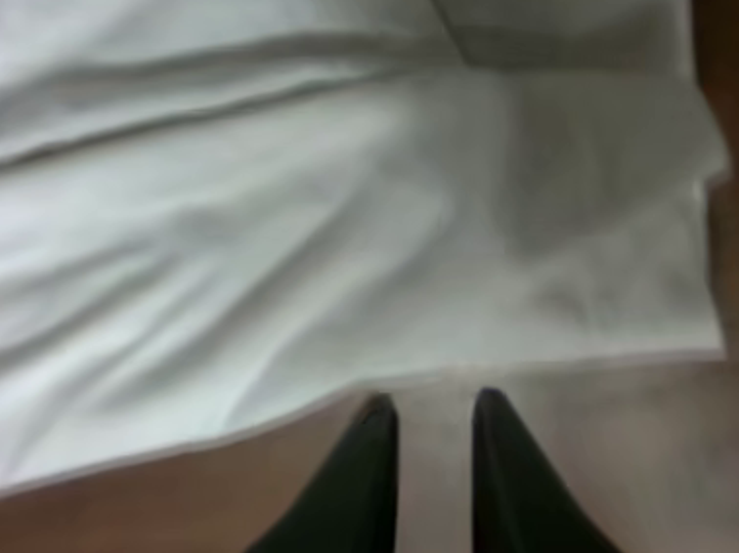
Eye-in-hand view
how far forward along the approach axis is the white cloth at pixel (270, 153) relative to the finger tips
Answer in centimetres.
Close to 6.4 centimetres.
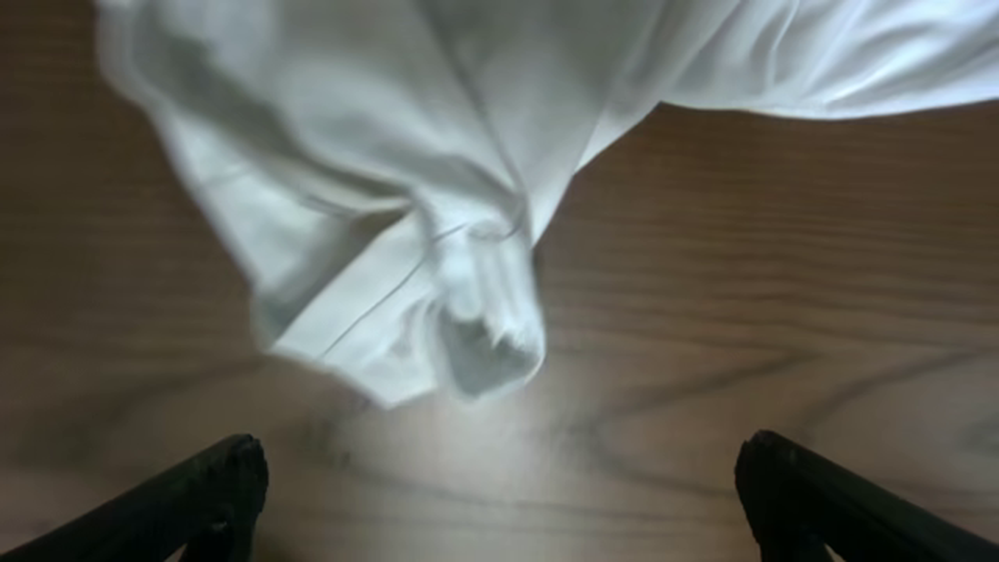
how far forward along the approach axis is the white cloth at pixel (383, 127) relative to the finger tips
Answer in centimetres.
Close to 10.0 centimetres.
